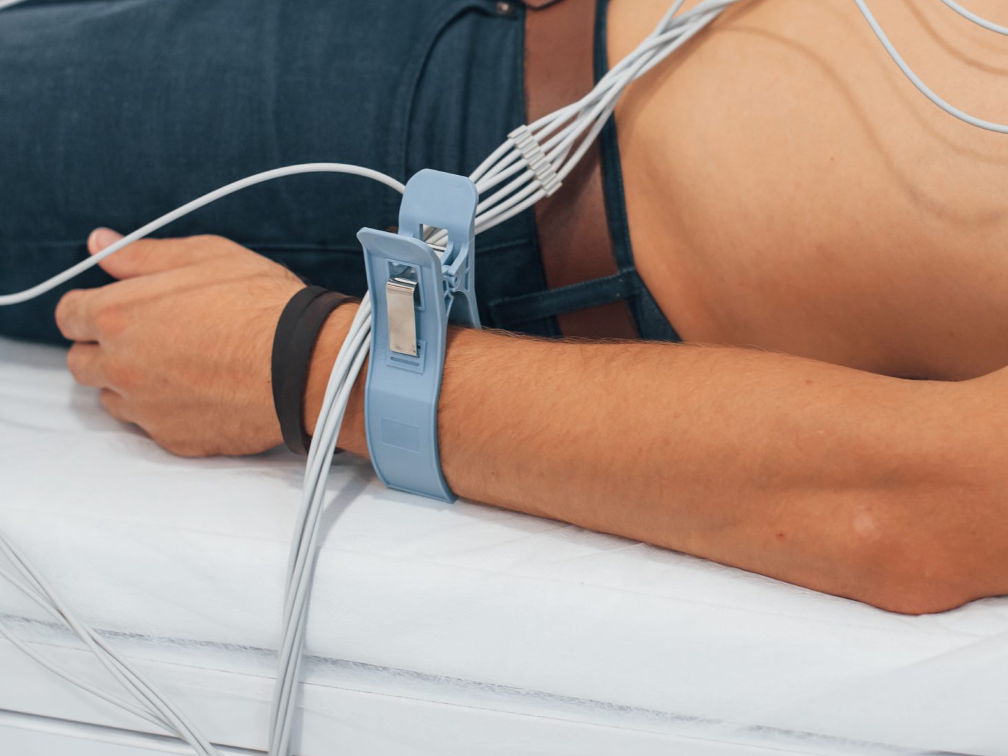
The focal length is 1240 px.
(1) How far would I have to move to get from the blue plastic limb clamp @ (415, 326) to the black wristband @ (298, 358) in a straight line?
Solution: 0.057 meters
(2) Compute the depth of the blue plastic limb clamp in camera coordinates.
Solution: 0.487 meters
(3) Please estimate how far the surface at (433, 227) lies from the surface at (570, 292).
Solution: 0.097 meters
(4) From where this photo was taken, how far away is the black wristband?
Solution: 0.506 meters
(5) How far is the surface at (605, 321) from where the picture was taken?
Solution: 0.576 meters
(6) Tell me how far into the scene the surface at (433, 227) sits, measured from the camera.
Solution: 0.487 meters
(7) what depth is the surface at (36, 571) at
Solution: 0.511 meters
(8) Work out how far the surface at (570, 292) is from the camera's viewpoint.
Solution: 0.565 meters
